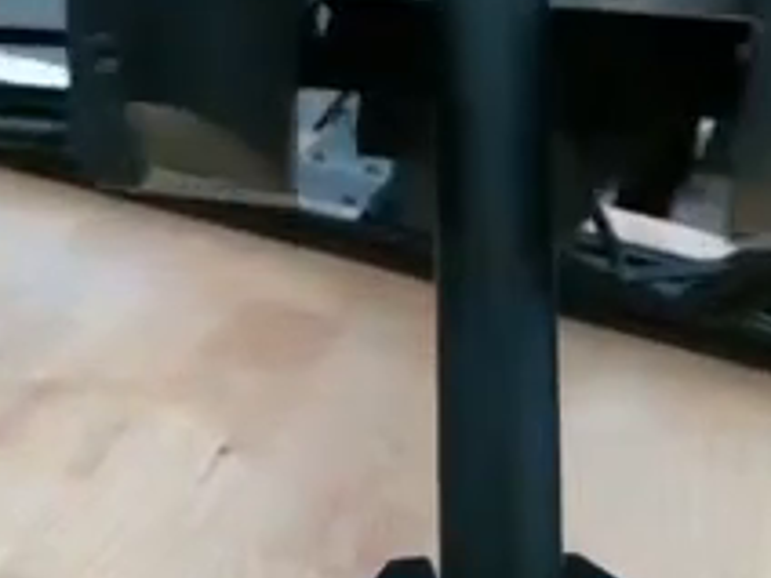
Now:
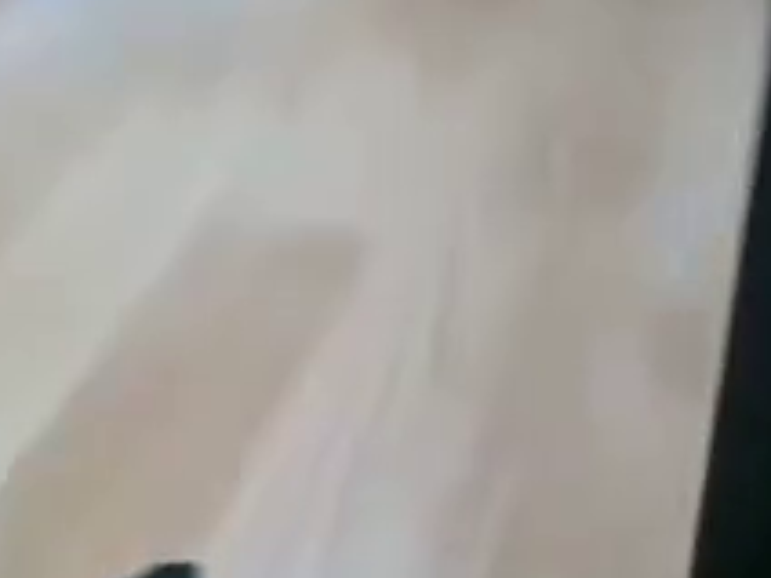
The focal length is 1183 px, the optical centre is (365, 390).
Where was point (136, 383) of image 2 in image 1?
out of view
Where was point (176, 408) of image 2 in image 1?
out of view
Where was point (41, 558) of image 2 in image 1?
out of view
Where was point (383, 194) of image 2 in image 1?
[173, 562]
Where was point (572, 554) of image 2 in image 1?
out of view
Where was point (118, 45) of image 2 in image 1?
out of view
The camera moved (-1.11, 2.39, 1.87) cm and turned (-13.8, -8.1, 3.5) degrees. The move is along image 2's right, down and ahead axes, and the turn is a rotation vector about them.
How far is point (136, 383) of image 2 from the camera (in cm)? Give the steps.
In image 1: out of view, so can't triangulate
Depth ≈ 28.1 cm
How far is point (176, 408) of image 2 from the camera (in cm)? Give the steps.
In image 1: out of view, so can't triangulate
Depth ≈ 27.5 cm
